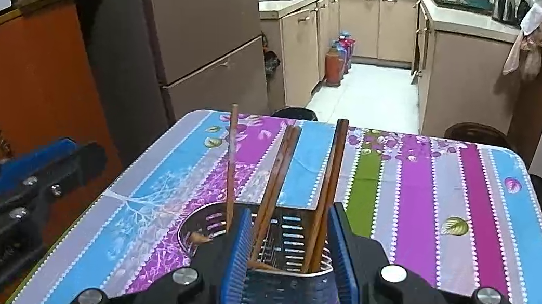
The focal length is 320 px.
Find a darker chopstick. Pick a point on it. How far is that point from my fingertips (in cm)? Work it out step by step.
Where the fingertips would meet: pixel (292, 227), depth: about 12.9 cm
Darker chopstick: pixel (315, 242), depth: about 26.1 cm
Ahead = object depth - fingertip depth = 26.1 - 12.9 = 13.2 cm
Right of the fingertips: about 2.0 cm
Down from the fingertips: about 5.1 cm
Total distance = sqrt(ahead^2 + right^2 + down^2) = sqrt(13.2^2 + 2.0^2 + 5.1^2) = 14.3 cm
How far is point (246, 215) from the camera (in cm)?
11.7
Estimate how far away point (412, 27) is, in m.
2.690
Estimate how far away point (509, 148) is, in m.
1.290
